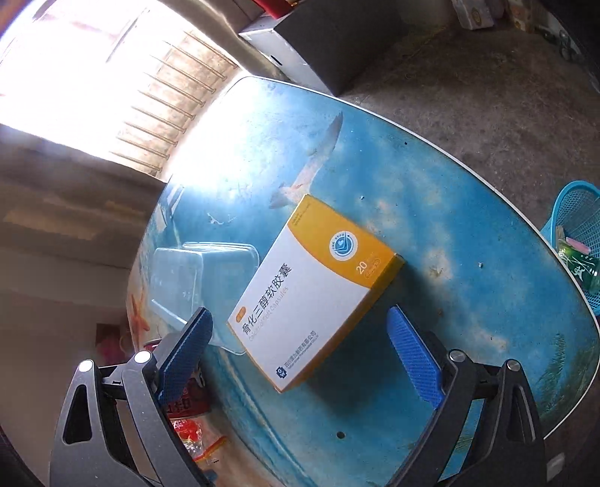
The camera is separated from pixel (287, 188) by 20cm.
The camera sees pixel (429, 160) at a depth of 13cm.
With pixel (371, 176) set to zero depth, pixel (206, 181) sits at 13cm.
The direct distance between pixel (342, 88) and pixel (206, 181) works out to 79cm.
